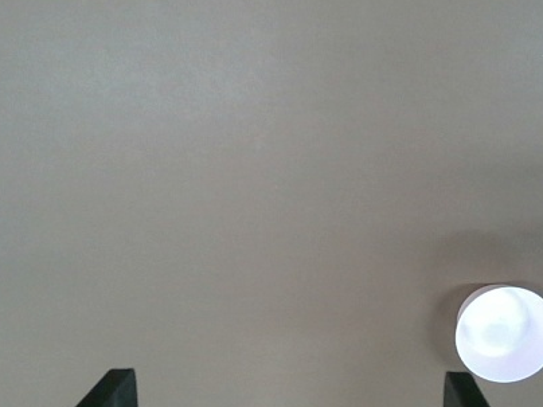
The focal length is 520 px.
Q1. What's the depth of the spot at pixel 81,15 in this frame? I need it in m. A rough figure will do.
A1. ~0.62 meters.

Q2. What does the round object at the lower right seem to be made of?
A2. It looks like smooth white plastic, though the material can't be confirmed from the photo.

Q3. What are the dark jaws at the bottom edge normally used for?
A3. Gripping and picking up objects

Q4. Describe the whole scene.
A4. The view looks down on a plain, greyish-beige surface that is mostly empty. A round white object, like a cup or small bowl, sits near the lower right and casts a soft shadow. Two dark gripper fingers poke in from the bottom edge.

